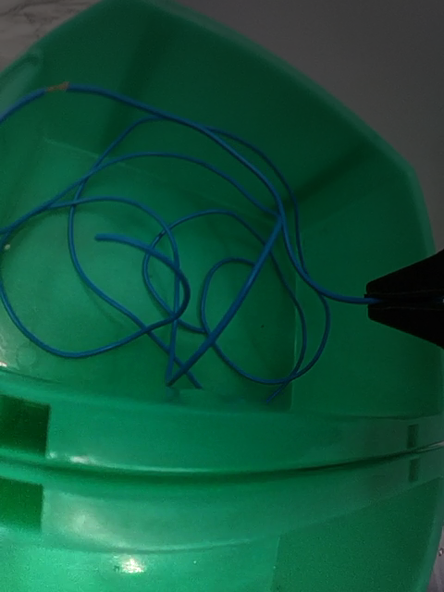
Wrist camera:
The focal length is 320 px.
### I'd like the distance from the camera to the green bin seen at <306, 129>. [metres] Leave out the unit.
0.106

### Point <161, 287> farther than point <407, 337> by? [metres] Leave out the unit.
0.024

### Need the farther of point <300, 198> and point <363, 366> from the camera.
point <300, 198>

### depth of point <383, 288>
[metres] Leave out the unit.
0.080

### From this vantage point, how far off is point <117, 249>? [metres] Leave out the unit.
0.123

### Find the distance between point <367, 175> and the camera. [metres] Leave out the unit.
0.122

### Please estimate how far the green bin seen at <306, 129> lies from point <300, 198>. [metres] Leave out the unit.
0.043

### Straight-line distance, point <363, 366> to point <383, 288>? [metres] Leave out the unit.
0.051

